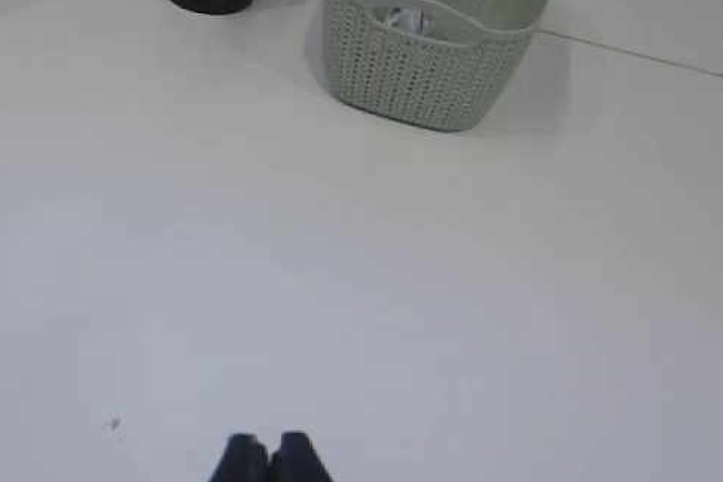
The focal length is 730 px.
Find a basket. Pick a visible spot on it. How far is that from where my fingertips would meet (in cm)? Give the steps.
Where the fingertips would meet: pixel (265, 455), depth ~ 12.1 cm
Basket: pixel (432, 48), depth ~ 48.1 cm
Forward = object depth - fingertip depth = 48.1 - 12.1 = 36.0 cm
Right of the fingertips ~ 10.6 cm
Down from the fingertips ~ -19.2 cm
Distance = sqrt(forward**2 + right**2 + down**2) = sqrt(36.0**2 + 10.6**2 + (-19.2)**2) = 42.2 cm
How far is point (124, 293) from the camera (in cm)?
41.5
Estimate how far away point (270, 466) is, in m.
0.103
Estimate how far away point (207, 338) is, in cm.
40.2
